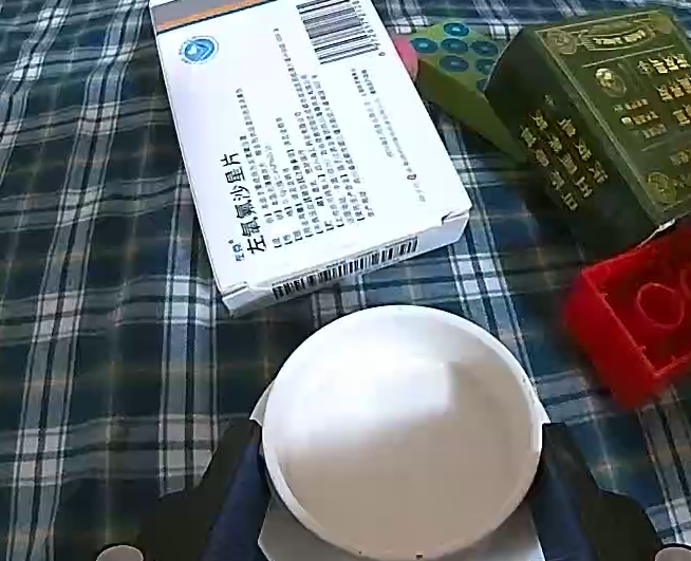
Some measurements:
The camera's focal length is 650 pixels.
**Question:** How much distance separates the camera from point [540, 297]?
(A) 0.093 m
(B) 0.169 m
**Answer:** B

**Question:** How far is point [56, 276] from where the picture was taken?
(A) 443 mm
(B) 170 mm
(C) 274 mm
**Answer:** B

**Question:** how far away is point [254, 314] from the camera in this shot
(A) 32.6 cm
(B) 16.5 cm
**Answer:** B

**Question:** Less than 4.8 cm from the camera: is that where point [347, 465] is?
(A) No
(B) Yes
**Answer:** A

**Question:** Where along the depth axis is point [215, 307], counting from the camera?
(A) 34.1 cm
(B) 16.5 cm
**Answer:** B

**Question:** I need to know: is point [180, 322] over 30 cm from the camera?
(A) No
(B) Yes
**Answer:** A

